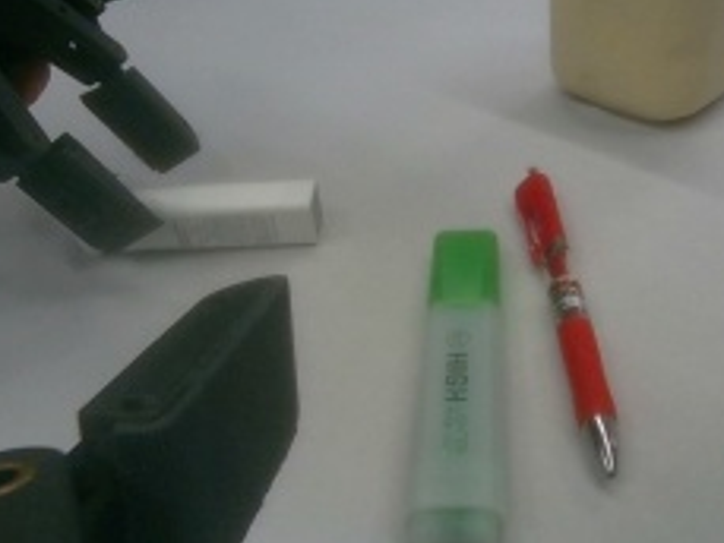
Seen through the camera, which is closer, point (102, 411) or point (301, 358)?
point (102, 411)

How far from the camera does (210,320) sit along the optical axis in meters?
0.087

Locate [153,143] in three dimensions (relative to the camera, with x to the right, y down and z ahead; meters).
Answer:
(-0.084, -0.053, 0.302)

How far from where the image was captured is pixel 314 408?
214mm

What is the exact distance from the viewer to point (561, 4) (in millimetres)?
309

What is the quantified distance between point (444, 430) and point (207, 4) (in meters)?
0.424

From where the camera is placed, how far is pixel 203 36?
0.467 m

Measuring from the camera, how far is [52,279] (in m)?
0.285

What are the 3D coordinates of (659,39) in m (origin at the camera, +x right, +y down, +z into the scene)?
(0.127, -0.100, 0.278)

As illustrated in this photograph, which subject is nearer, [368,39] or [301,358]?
[301,358]

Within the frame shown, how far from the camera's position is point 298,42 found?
1.449 feet

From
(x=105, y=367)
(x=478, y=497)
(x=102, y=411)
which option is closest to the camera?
(x=102, y=411)

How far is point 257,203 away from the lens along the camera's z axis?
27.0 centimetres

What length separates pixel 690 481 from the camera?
0.566 feet

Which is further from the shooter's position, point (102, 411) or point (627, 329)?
point (627, 329)

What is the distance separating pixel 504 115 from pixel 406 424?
0.191 m

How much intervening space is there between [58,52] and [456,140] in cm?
16.5

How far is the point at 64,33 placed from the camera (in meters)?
0.269

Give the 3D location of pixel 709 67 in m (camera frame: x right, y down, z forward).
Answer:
(0.155, -0.092, 0.285)

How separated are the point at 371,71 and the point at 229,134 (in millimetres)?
94

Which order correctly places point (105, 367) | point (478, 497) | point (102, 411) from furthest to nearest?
point (105, 367)
point (478, 497)
point (102, 411)

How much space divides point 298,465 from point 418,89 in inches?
9.28

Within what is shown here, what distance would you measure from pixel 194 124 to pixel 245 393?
311 millimetres
